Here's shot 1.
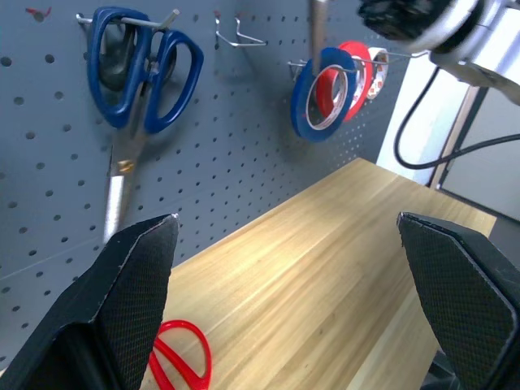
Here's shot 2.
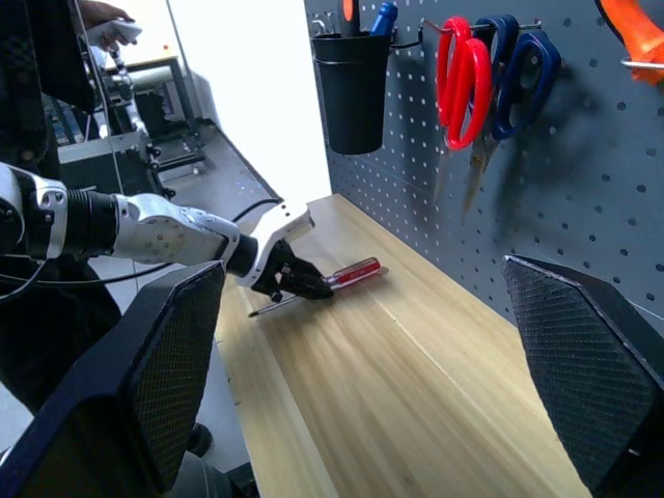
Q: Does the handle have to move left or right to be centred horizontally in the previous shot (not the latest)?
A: Right.
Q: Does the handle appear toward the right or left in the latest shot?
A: Right.
